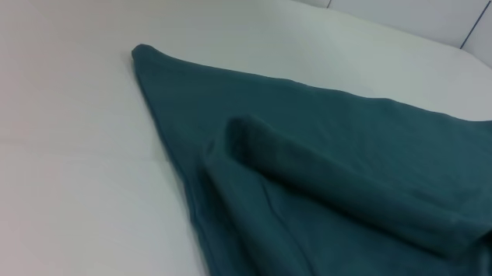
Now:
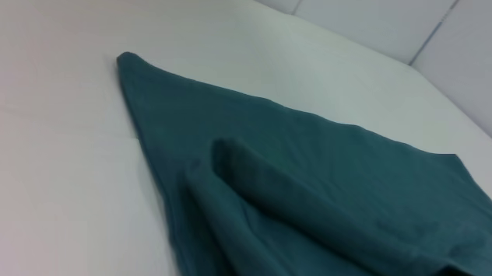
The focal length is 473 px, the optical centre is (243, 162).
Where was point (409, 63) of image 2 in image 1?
[460, 46]
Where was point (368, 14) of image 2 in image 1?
out of view
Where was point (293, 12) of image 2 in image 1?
[327, 6]
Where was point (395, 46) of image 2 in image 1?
[443, 29]
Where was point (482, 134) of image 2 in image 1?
out of view
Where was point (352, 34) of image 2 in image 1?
[395, 22]
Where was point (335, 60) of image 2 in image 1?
[379, 51]
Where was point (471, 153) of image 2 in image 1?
out of view
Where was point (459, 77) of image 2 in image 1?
out of view
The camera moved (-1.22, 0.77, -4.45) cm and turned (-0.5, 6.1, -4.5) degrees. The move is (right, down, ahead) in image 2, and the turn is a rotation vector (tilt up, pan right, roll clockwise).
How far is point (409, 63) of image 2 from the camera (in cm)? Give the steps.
Same point in image 1: (460, 46)
Lens distortion: small
Without the rotation = (460, 46) rotated by (0.5, -6.1, 4.5) degrees = (410, 61)
Shift in y = 61 − 63 = -2 px, too small to triangulate
Depth ≈ 121.4 cm
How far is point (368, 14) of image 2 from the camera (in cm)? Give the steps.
Same point in image 1: out of view, so can't triangulate
Depth ≈ 107.8 cm
